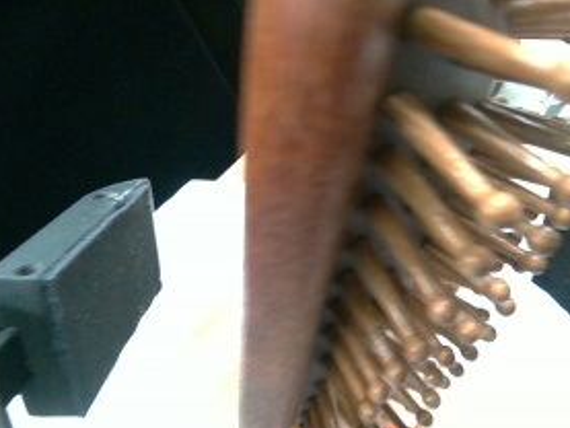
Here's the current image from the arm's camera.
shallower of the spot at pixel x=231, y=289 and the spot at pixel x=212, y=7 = spot at pixel x=231, y=289
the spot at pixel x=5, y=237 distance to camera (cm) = 107.8
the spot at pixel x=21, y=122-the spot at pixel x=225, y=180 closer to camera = spot at pixel x=225, y=180
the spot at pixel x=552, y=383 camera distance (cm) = 18.8
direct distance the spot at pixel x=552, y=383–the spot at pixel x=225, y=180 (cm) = 39.0
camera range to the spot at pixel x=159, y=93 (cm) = 117.9
